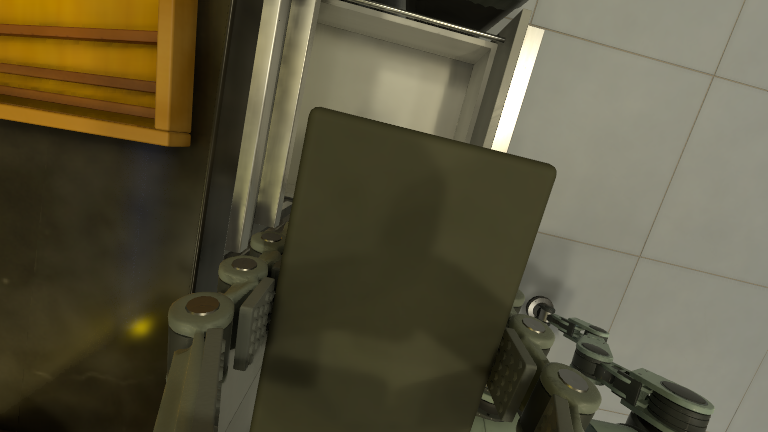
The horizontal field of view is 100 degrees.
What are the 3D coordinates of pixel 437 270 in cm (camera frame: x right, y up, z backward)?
(1.6, -1.6, -9.8)

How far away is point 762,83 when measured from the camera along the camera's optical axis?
3.330ft

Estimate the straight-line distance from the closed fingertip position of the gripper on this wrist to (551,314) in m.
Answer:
1.11

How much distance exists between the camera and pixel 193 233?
0.20 metres

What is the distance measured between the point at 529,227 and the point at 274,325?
8.3 cm

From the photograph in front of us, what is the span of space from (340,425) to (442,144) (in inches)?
3.80

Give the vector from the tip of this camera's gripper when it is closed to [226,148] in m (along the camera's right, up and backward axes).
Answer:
(-0.103, 0.071, -0.064)

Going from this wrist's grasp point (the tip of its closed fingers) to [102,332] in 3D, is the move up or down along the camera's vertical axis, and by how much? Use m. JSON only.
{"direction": "down", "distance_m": 0.051}

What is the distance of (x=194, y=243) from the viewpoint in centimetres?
20.6

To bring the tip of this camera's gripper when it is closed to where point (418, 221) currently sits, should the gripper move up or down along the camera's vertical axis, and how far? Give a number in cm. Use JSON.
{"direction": "up", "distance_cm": 2.5}

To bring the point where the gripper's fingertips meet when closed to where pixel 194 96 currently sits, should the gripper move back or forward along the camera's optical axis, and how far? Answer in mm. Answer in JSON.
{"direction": "forward", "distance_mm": 42}

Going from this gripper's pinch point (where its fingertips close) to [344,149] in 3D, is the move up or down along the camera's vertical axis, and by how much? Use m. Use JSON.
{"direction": "up", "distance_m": 0.046}

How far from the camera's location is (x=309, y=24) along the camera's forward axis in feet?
1.53

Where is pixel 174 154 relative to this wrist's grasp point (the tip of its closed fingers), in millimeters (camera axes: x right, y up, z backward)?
(-127, 64, -48)

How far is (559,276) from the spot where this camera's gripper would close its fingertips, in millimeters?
1171

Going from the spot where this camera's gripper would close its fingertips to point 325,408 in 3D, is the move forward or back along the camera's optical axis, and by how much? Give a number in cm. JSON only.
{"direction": "back", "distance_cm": 4.0}

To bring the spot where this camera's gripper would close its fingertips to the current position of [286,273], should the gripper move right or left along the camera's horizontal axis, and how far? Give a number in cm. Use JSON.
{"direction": "left", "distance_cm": 3.0}

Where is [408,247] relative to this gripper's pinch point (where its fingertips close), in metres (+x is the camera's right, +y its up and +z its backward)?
(0.007, 0.018, 0.051)

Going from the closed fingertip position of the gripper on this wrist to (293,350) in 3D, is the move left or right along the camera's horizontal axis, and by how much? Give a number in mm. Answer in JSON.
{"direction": "left", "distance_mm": 29}

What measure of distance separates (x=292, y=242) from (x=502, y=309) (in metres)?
0.07
